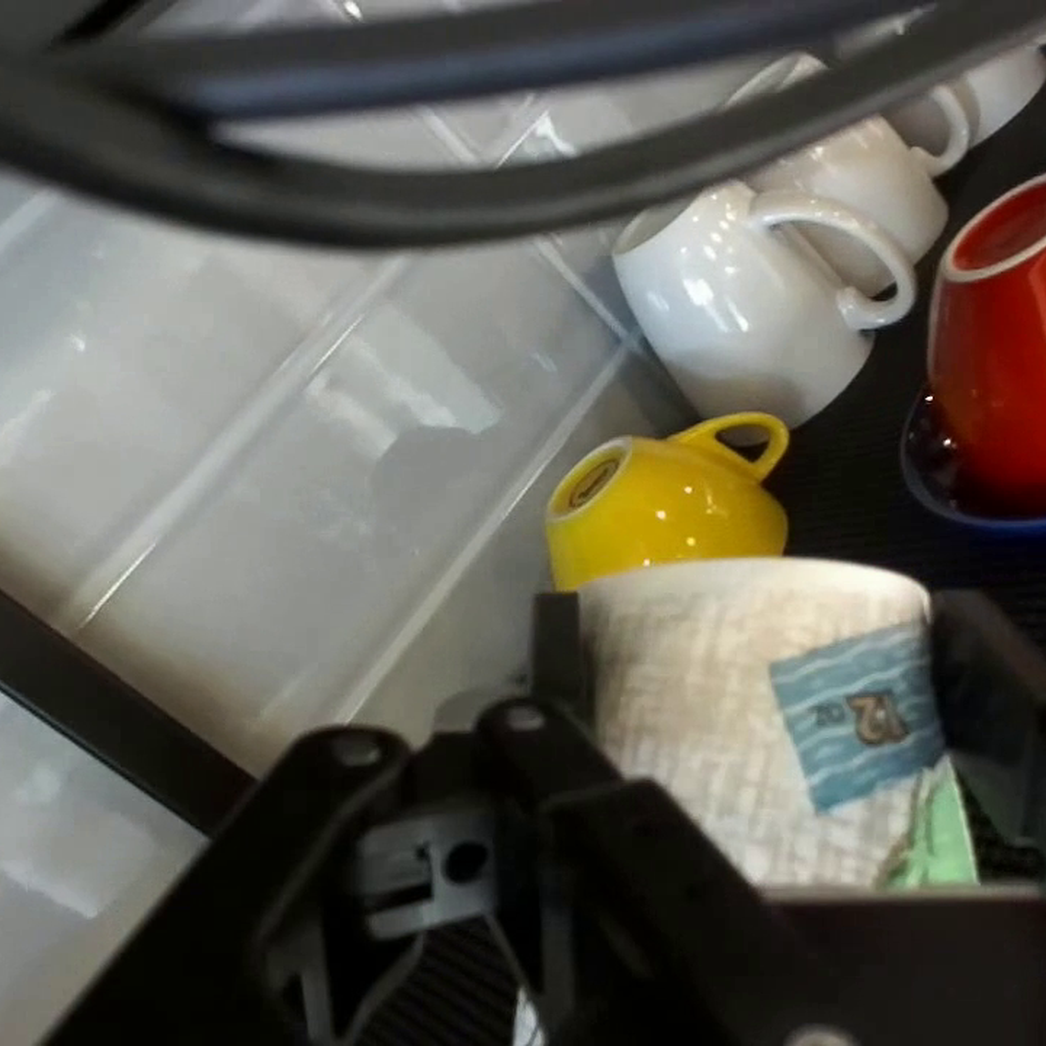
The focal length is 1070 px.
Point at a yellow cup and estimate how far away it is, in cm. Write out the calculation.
Pixel: (661, 499)
Endpoints: (546, 520), (760, 484)
Apparent span = √((760 − 546)² + (520 − 484)²) = 217 px
Real span ≈ 8.1 cm
Distance = focal length × real span ÷ apparent span = 1070 × 8.1 ÷ 217 = 39.9 cm
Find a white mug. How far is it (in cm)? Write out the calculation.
Pixel: (753, 321)
Endpoints: (663, 362), (859, 215)
Apparent span = √((859 − 663)² + (362 − 215)²) = 245 px
Real span ≈ 10.0 cm
Distance = focal length × real span ÷ apparent span = 1070 × 10.0 ÷ 245 = 43.7 cm
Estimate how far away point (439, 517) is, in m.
0.451
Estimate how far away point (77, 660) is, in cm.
36.8
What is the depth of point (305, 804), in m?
0.107
